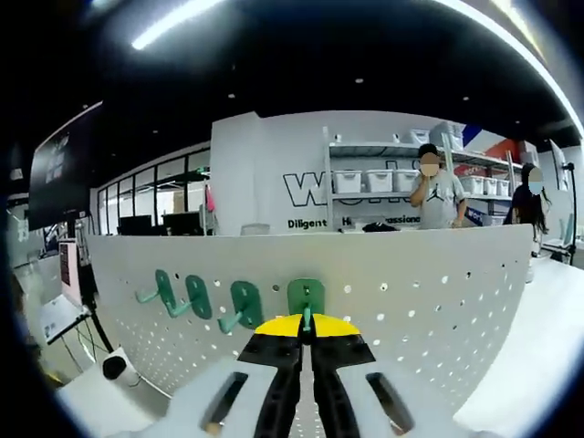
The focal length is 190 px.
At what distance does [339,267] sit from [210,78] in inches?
99.56

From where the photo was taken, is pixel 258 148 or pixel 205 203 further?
pixel 258 148

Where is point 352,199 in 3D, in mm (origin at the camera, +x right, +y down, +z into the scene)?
(659, -337, 2529)

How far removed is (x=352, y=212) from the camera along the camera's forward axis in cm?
258.6

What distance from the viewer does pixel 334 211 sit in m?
2.601

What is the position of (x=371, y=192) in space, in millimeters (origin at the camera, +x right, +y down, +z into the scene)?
(747, -345, 2009)

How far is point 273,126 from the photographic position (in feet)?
8.542

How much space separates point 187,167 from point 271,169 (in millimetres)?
2127

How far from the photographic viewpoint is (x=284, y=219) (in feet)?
8.865

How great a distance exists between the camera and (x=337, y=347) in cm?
7.4

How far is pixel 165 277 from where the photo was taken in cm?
15.3

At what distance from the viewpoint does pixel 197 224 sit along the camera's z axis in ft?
9.549

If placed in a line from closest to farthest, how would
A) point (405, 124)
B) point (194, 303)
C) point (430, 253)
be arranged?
point (430, 253)
point (194, 303)
point (405, 124)

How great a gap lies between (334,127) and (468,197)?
213.6 centimetres

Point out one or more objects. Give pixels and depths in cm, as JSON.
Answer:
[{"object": "green hook", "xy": [306, 297], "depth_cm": 12.1}, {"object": "white pegboard", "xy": [438, 301], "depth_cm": 11.6}]

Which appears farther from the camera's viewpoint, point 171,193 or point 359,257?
point 171,193

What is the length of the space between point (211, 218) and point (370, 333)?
2.741 m

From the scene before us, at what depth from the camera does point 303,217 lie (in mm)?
2677
